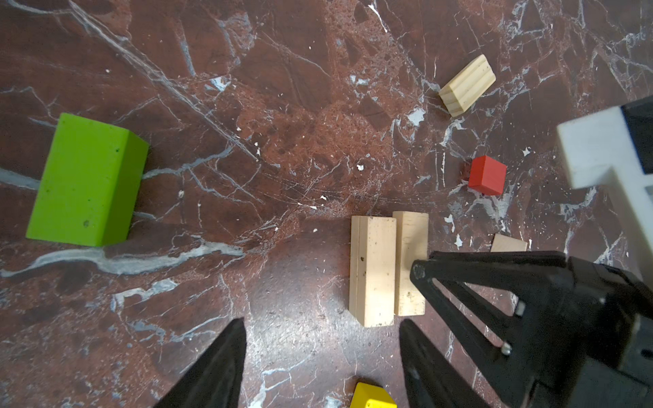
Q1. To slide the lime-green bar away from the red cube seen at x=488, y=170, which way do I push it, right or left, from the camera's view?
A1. Left.

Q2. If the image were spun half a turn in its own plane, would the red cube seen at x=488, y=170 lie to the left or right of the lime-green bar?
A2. Left.

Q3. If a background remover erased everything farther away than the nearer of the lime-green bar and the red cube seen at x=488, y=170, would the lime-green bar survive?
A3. Yes.

